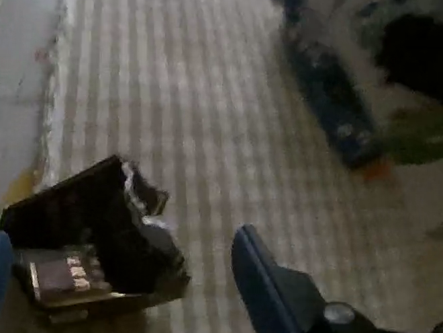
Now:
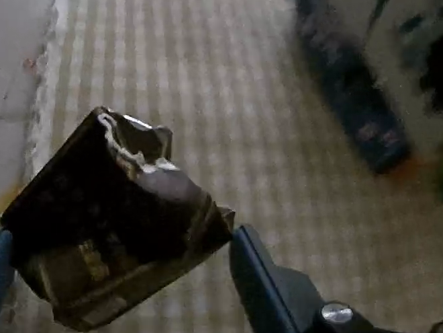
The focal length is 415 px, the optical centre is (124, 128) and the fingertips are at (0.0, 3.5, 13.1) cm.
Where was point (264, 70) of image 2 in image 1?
[253, 71]
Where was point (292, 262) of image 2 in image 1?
[277, 242]
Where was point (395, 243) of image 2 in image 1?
[368, 230]
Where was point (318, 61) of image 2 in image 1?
[302, 64]
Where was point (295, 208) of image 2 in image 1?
[280, 195]
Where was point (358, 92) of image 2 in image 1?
[337, 96]
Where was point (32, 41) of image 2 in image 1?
[43, 34]
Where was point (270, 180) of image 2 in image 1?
[258, 169]
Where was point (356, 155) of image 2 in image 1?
[333, 150]
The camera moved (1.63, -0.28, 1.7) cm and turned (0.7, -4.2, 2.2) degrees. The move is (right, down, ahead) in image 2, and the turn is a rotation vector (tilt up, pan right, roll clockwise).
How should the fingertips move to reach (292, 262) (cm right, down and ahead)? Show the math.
Same point in image 1: (277, 242)
Lens distortion: too large to triangulate
Depth: about 14.9 cm
Right of the camera: about 6.7 cm
Down from the camera: about 5.3 cm
Offset = (right, down, depth) - fingertips = (6.7, 5.3, 14.9) - (0.0, 3.5, 13.1) = (6.7, 1.8, 1.8) cm
Between the fingers? no
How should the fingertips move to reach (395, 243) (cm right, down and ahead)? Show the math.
Same point in image 1: (368, 230)
Lens distortion: too large to triangulate
Depth: about 15.7 cm
Right of the camera: about 12.6 cm
Down from the camera: about 5.3 cm
Offset = (right, down, depth) - fingertips = (12.6, 5.3, 15.7) - (0.0, 3.5, 13.1) = (12.6, 1.8, 2.6) cm
Between the fingers? no
